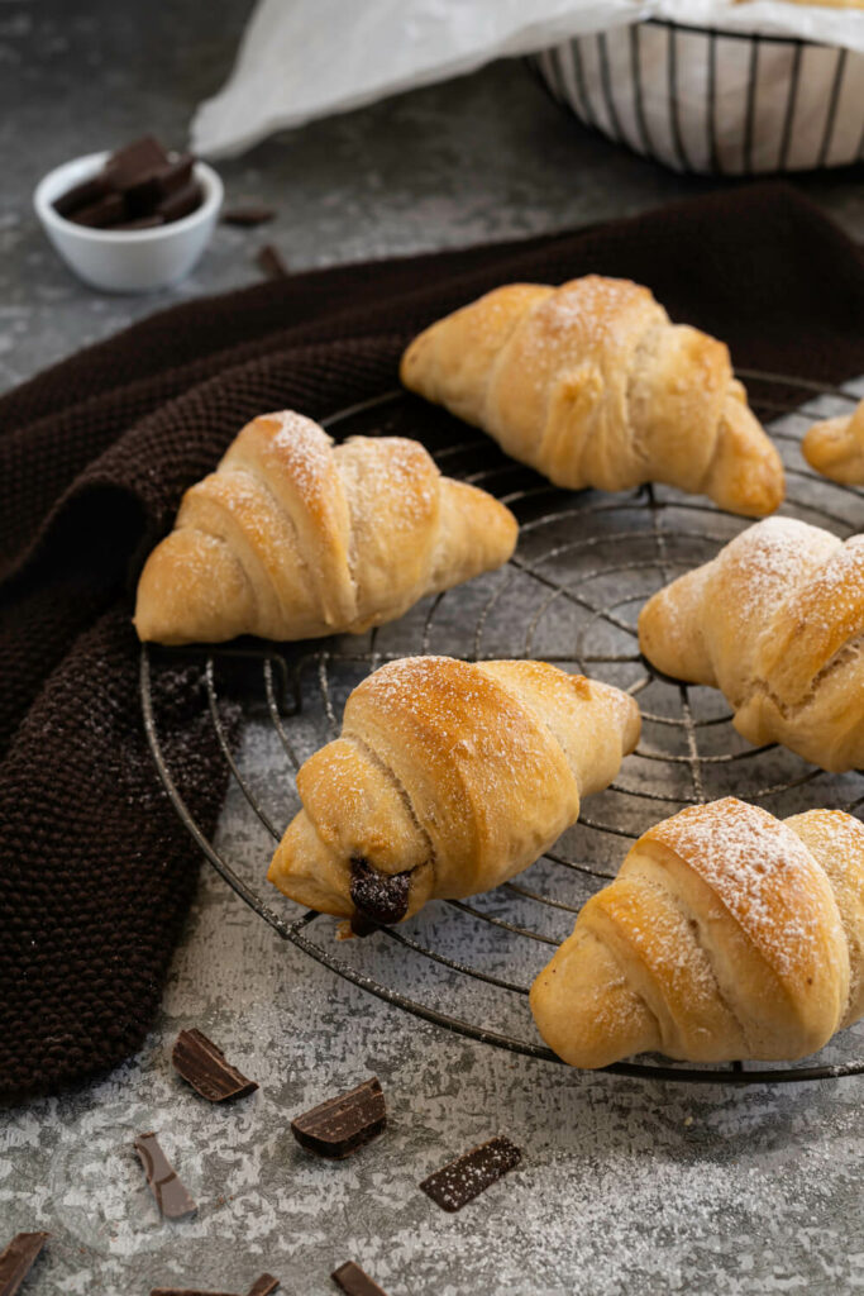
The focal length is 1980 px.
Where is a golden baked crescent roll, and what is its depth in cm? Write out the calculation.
Position in the image: (600, 391)
Endpoints: (426, 329), (778, 456)
Apparent span = √((778 - 426)² + (456 - 329)²) = 374 px
Real span ≈ 11.7 cm
Distance = focal length · real span / apparent span = 1980 · 11.7 / 374 = 61.9 cm
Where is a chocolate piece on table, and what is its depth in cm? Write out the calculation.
Position in the image: (471, 1173)
Endpoints: (432, 1197), (518, 1147)
Apparent span = √((518 - 432)² + (1197 - 1147)²) = 99 px
Real span ≈ 2.4 cm
Distance = focal length · real span / apparent span = 1980 · 2.4 / 99 = 48.0 cm
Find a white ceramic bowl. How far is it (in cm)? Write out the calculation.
Position in the image: (125, 246)
Endpoints: (39, 219), (205, 246)
Apparent span = √((205 - 39)² + (246 - 219)²) = 168 px
Real span ≈ 6.3 cm
Distance = focal length · real span / apparent span = 1980 · 6.3 / 168 = 74.2 cm
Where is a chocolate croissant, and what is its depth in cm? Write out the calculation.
Position in the image: (314, 539)
Endpoints: (143, 573), (502, 505)
Apparent span = √((502 - 143)² + (573 - 505)²) = 365 px
Real span ≈ 10.5 cm
Distance = focal length · real span / apparent span = 1980 · 10.5 / 365 = 57.0 cm
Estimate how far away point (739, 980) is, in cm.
46.3
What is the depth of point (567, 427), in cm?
61.2
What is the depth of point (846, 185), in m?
0.820
